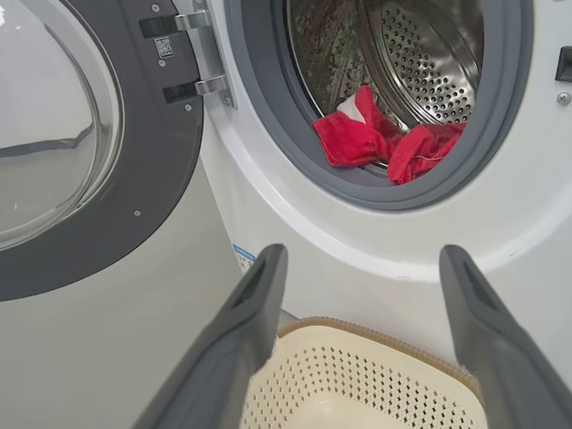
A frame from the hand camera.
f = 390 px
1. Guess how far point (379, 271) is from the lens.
41.4 centimeters.
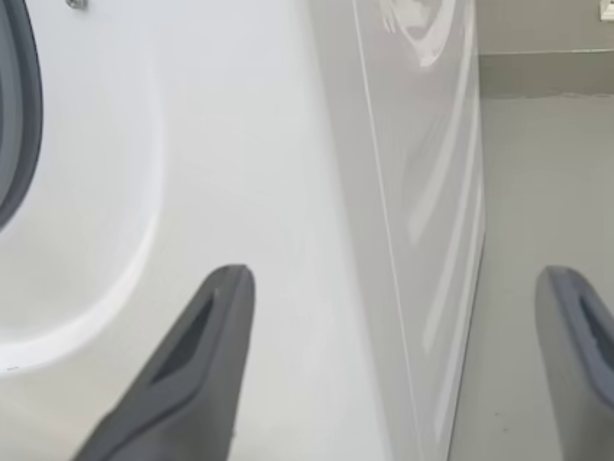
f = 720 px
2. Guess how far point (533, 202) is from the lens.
72.3 centimeters.
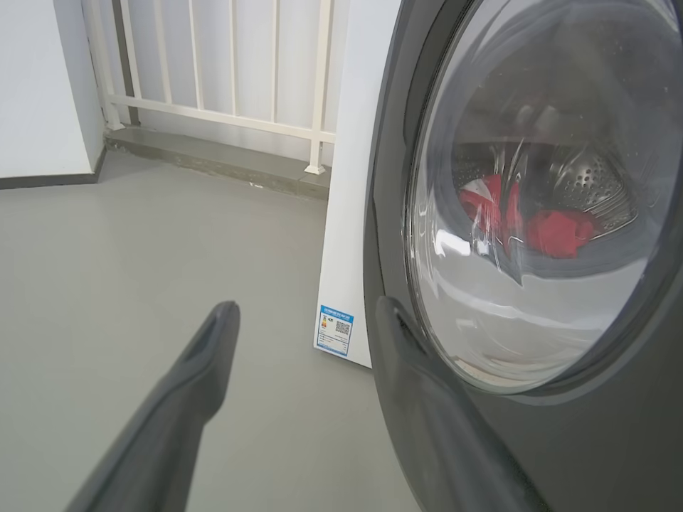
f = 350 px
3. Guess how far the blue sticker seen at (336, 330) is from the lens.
61.6 centimeters.
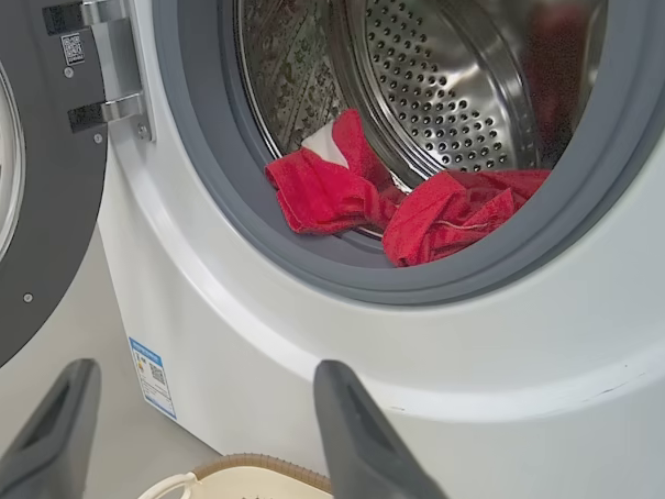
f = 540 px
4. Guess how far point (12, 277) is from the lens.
38.8 centimeters.
